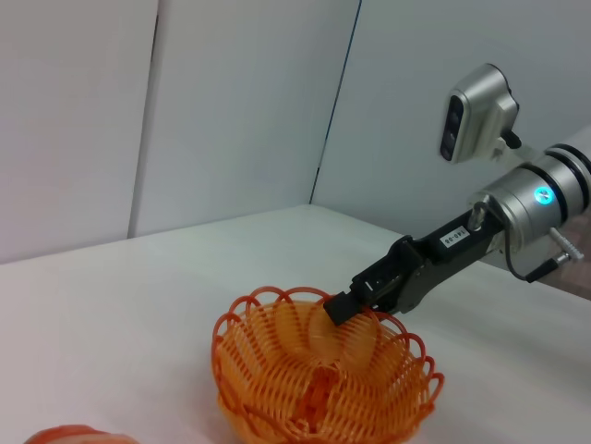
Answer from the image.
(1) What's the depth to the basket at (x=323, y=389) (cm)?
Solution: 35.4cm
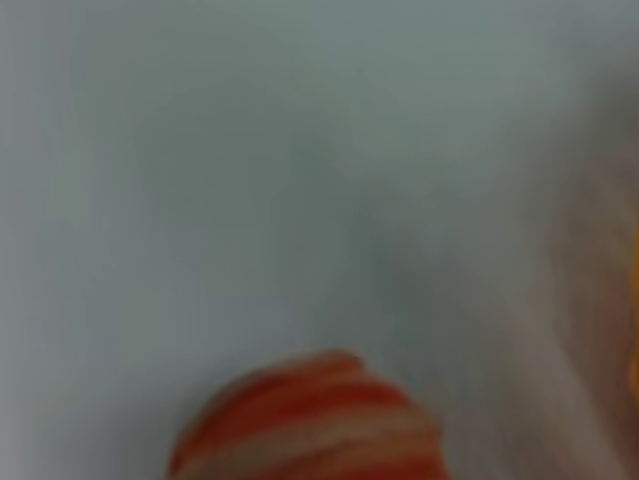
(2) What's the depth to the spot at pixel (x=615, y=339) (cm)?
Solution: 30.5cm
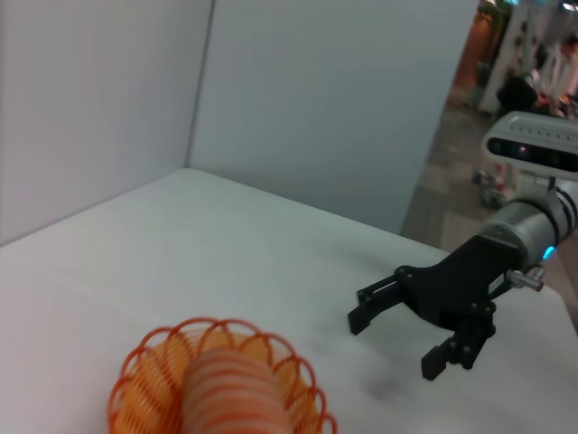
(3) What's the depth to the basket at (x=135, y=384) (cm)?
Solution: 34.3cm
